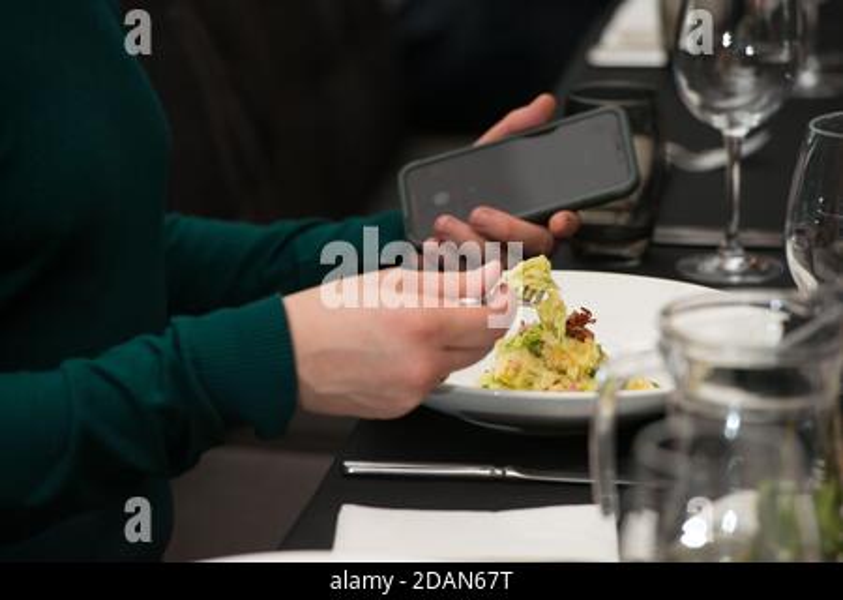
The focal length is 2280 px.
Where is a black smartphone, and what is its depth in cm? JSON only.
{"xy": [525, 173], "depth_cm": 165.8}
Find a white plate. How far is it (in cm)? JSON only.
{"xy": [609, 329], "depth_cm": 152.6}
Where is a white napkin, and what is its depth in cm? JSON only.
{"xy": [480, 535], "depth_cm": 125.9}
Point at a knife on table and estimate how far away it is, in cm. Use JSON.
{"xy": [471, 473], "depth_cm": 134.5}
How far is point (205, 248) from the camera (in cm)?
181.5
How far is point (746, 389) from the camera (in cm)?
103.4
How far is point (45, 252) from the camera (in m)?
1.528
